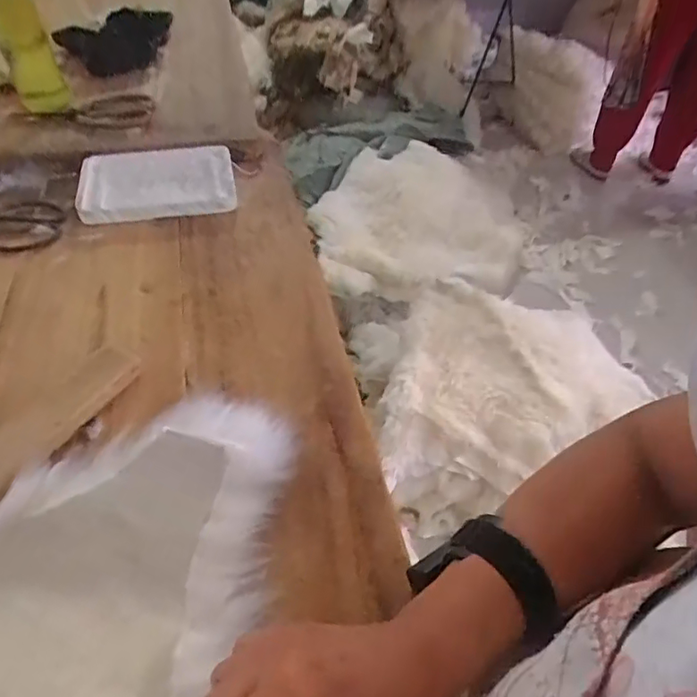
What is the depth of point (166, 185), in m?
0.69
